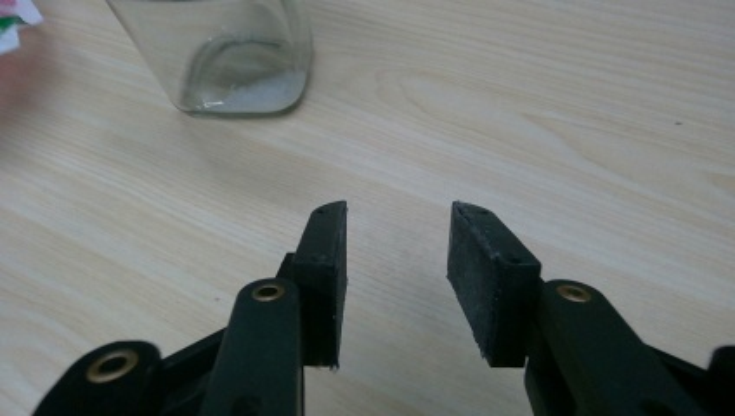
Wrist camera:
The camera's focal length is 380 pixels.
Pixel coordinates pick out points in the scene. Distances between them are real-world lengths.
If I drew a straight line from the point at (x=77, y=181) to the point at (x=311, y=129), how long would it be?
4.6 inches
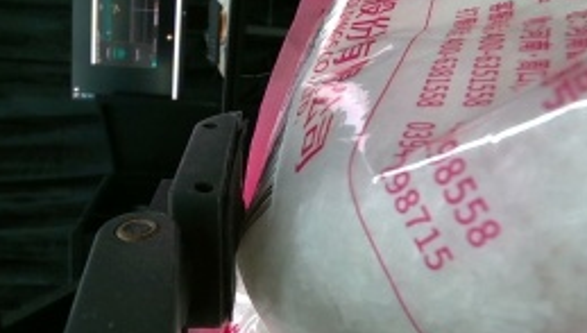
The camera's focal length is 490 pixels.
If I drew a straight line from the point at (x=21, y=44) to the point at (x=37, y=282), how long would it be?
44.8 inches
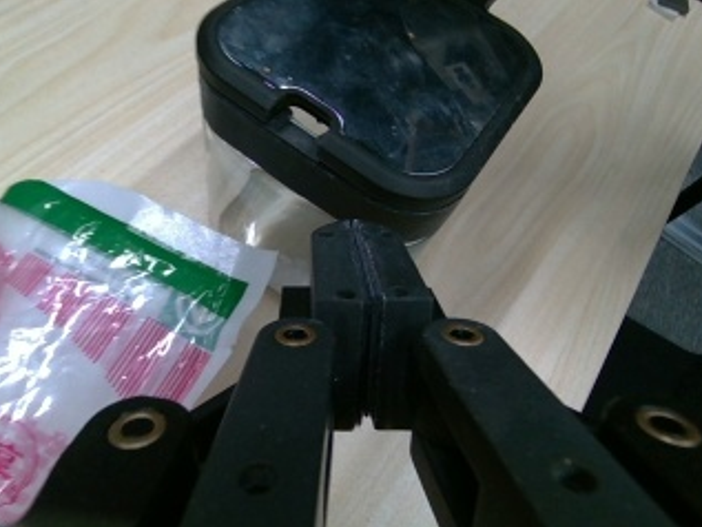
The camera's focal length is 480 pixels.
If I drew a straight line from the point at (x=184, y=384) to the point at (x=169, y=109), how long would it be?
5.2 inches
